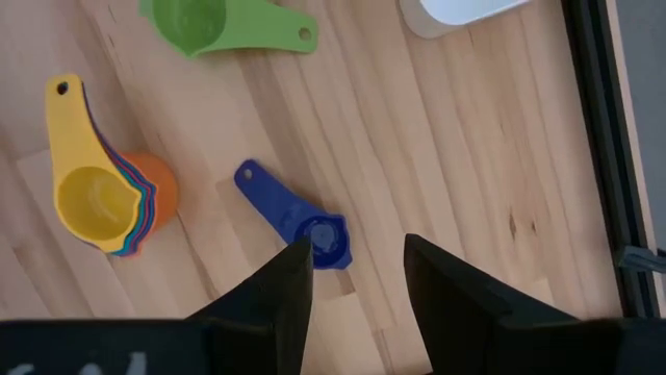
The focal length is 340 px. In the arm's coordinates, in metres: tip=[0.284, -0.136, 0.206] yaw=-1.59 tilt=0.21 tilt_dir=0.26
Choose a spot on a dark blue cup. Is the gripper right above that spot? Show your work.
Dark blue cup: pixel (303, 220)
Where the gripper would land: (353, 173)
Offset right in the image ≈ -0.045 m
Offset up in the image ≈ -0.041 m
Image right, in the arm's axes = (cos(yaw), sin(yaw)) = (cos(-1.59), sin(-1.59)) = (-0.019, -1.000)
Image up, in the arm's axes = (-sin(yaw), cos(yaw)) = (1.000, -0.019)
Move = offset right × image right + offset up × image up = -0.045 × (-0.019, -1.000) + (-0.041) × (1.000, -0.019) = (-0.040, 0.046) m
New position = tip + move = (0.284, -0.136) + (-0.040, 0.046) = (0.244, -0.090) m
Length of the move = √((-0.040)² + 0.046²) = 0.061 m
Lined up (within 0.02 m)? 0.061 ≥ 0.02, so no
